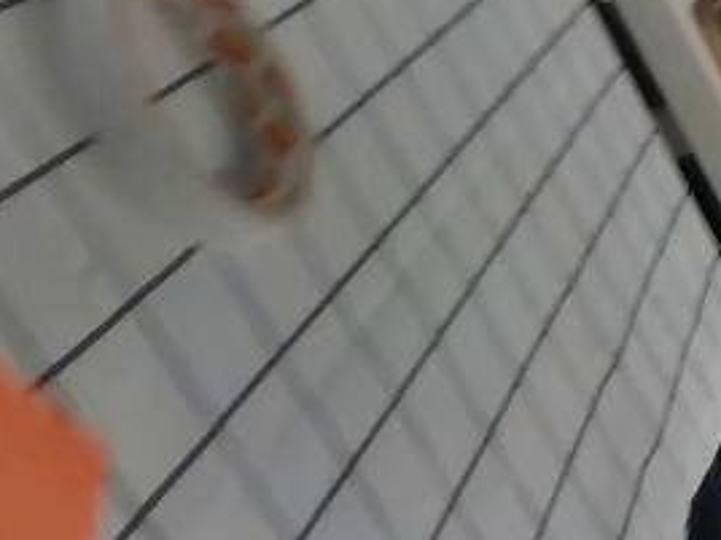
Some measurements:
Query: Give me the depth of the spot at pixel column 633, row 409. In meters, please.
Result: about 0.724 meters
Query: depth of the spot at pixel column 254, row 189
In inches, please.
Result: about 19.5 inches
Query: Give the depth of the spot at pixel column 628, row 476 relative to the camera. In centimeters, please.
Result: about 68.3 centimeters
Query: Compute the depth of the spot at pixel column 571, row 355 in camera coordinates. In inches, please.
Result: about 26.9 inches
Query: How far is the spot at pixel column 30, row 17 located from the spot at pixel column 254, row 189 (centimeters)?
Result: about 8.7 centimeters
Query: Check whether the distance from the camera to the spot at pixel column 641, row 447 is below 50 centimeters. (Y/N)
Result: N
